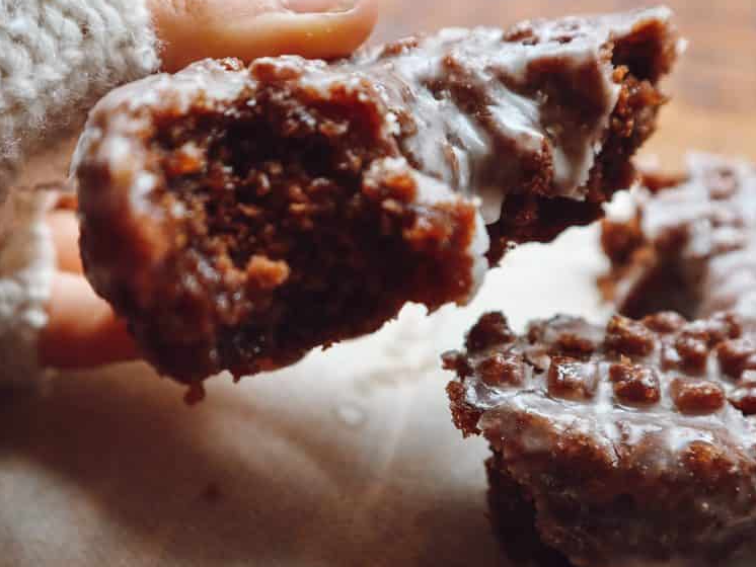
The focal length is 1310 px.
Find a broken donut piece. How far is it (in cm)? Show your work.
Position in the image: (355, 179)
Endpoints: (85, 264), (669, 65)
Apparent size = √((669 − 85)² + (264 − 65)²) = 617 px
Actual size ≈ 7.0 cm
Depth = focal length × actual size ÷ apparent size = 1310 × 7.0 ÷ 617 = 14.9 cm
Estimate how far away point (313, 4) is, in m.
0.175
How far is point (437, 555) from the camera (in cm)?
18.6
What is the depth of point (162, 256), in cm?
13.7
